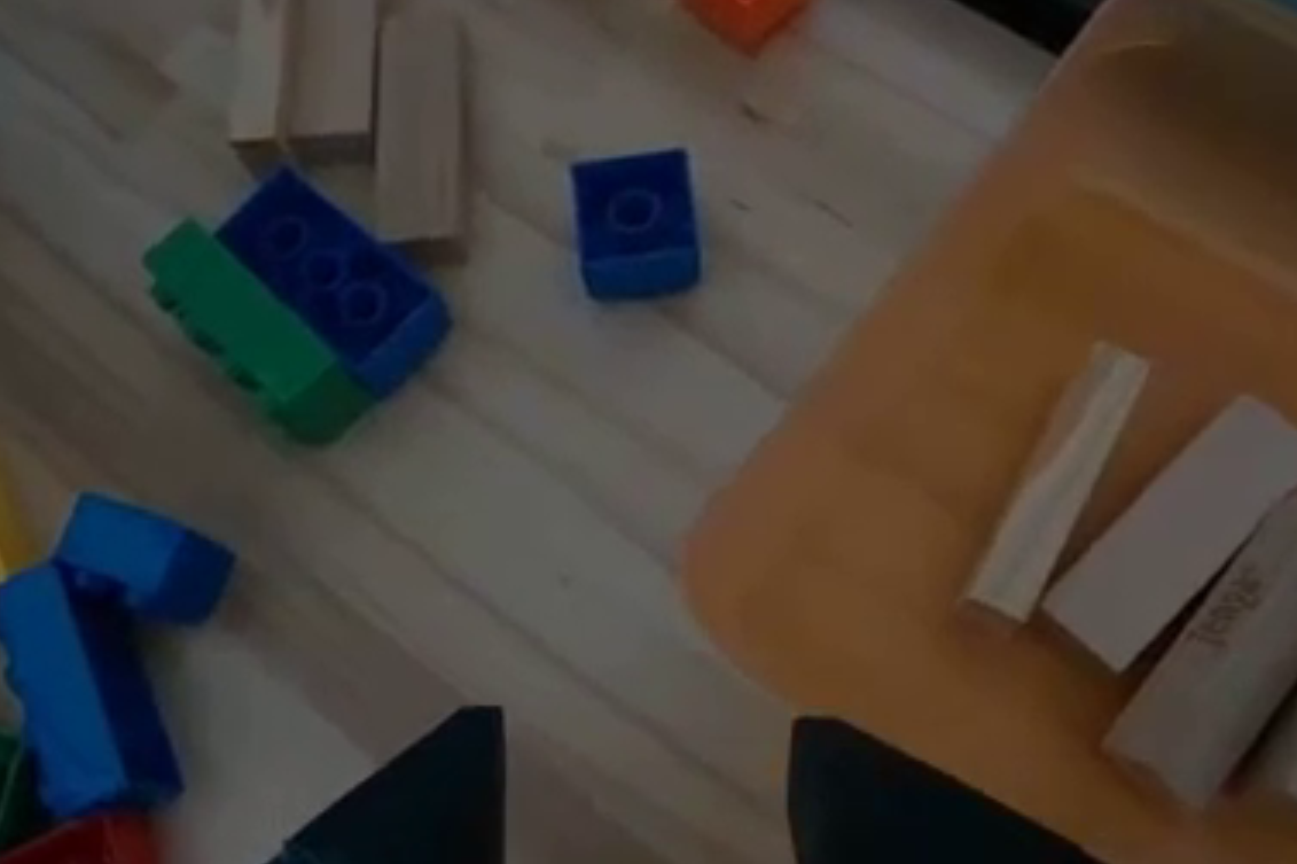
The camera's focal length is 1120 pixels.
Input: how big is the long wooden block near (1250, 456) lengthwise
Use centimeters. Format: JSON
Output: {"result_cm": 7.4}
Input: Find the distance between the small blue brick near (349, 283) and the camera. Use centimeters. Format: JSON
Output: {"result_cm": 30.3}
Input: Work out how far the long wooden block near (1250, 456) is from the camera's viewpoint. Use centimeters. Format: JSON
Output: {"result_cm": 26.7}
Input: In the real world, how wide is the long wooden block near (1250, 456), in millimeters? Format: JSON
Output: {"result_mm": 24}
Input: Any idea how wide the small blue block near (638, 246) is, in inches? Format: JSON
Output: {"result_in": 1.2}
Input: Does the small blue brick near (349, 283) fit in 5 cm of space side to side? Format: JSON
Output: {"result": true}
